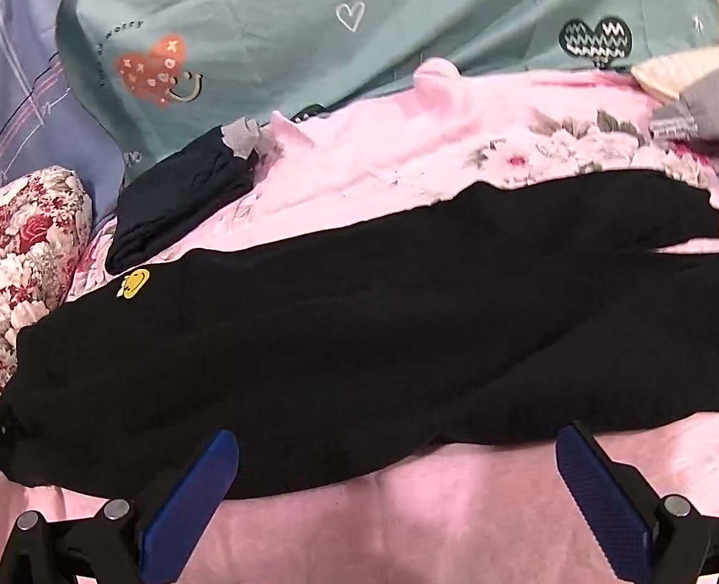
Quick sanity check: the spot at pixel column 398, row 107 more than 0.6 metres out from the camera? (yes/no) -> No
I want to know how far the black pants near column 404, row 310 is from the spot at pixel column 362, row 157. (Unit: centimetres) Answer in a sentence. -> The estimated distance from the spot at pixel column 362, row 157 to the black pants near column 404, row 310 is 25.4 centimetres.
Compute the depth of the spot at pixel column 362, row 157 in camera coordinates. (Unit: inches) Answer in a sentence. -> The estimated depth of the spot at pixel column 362, row 157 from the camera is 16.2 inches.
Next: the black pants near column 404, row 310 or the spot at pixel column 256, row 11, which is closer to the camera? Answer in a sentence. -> Between the black pants near column 404, row 310 and the spot at pixel column 256, row 11, the one closer to the camera is the black pants near column 404, row 310.
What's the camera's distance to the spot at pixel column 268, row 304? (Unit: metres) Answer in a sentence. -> The estimated depth of the spot at pixel column 268, row 304 from the camera is 0.294 metres.
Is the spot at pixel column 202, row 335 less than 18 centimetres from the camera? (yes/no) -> No
